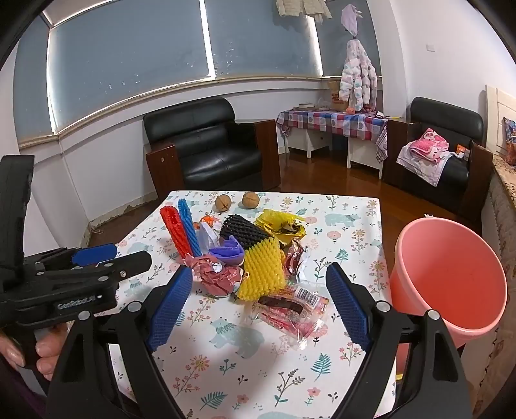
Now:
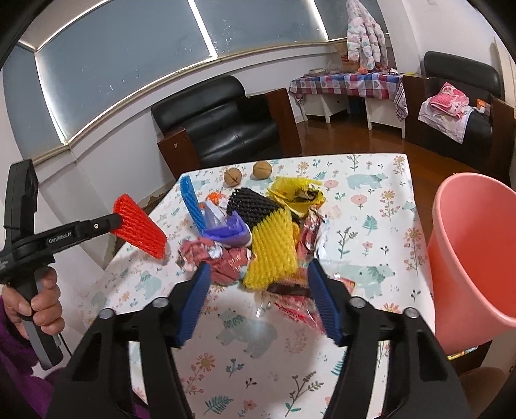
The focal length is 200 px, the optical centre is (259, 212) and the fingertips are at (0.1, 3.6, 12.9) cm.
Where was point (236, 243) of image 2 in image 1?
[232, 262]
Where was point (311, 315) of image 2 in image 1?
[293, 324]
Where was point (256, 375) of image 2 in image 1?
[247, 373]
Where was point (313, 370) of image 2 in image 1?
[295, 367]
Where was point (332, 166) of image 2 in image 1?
[313, 204]
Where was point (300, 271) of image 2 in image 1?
[287, 288]
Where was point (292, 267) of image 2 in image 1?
[281, 284]
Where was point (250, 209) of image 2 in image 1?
[242, 235]
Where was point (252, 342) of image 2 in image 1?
[242, 345]
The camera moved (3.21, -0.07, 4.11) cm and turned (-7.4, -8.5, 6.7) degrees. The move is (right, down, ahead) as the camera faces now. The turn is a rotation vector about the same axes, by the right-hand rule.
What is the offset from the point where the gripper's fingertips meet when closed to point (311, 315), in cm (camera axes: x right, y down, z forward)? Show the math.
In image 1: (293, 324)
Lens distortion: too large to triangulate
Depth ≈ 15.3 cm
Right of the camera ≈ 4.6 cm
Down from the camera ≈ 9.1 cm
From the fingertips = (right, down, depth) − fingertips = (4.6, 9.1, 15.3) − (0.1, 3.6, 12.9) = (4.5, 5.5, 2.4) cm
Between the fingers? no
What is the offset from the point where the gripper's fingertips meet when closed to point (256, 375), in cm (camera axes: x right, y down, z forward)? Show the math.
In image 1: (247, 373)
Lens distortion: noticeable, but triangulation still works here
Without the rotation = (247, 373) rotated by (7.4, 8.5, -6.7) degrees = (292, 334)
Shift in y = 334 − 375 = -41 px
Pixels from centre = 334 − 212 = 122 px
Depth = (focal length × move down − pixels from centre × move ahead) / shift = (200 × (-0.07) − 122 × 4.11) / (-41) = (-14 − 501.42) / (-41) = -515.42 / (-41) = 12.6 cm
Right of the camera ≈ -0.2 cm
Down from the camera ≈ 13.8 cm
From the fingertips = (right, down, depth) − fingertips = (-0.2, 13.8, 12.6) − (0.1, 3.6, 12.9) = (-0.3, 10.2, -0.3) cm
Between the fingers? no
